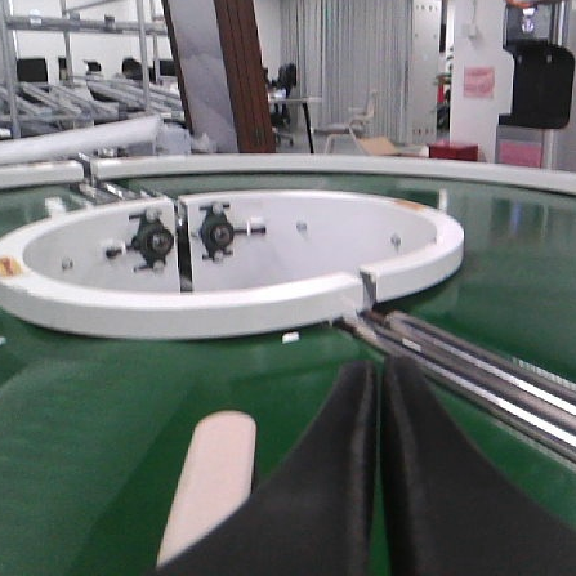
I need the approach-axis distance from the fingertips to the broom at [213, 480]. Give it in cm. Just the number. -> 16.7
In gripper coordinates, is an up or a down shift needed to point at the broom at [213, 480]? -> down
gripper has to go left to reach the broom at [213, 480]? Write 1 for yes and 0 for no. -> 1
